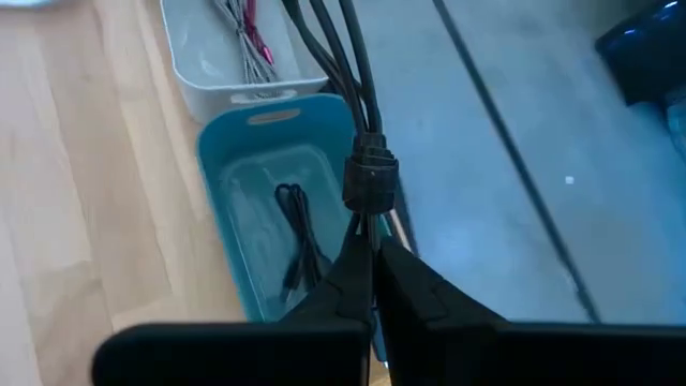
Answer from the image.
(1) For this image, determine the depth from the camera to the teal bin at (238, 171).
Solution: About 13.2 in
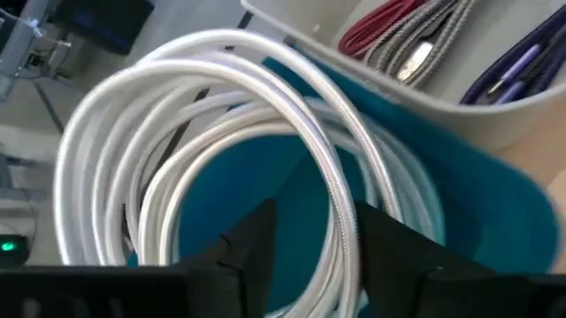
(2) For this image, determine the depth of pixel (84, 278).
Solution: About 1.4 in
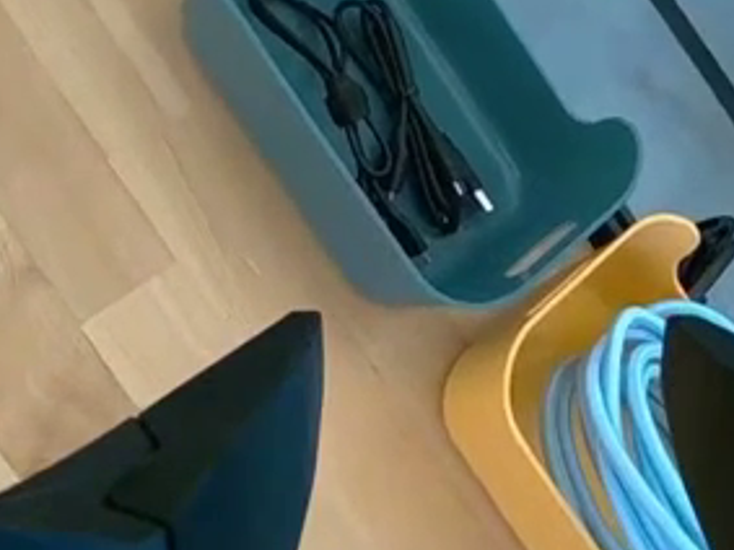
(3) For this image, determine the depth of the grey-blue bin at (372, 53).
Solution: About 16.1 in
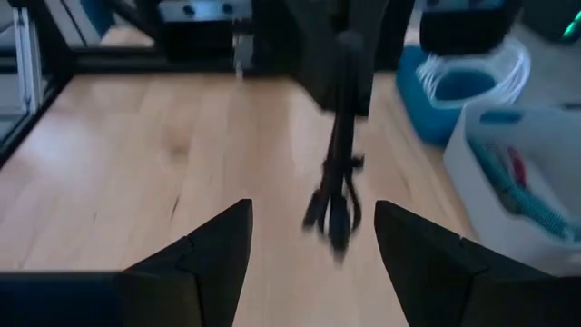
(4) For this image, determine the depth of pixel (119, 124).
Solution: About 17.3 in
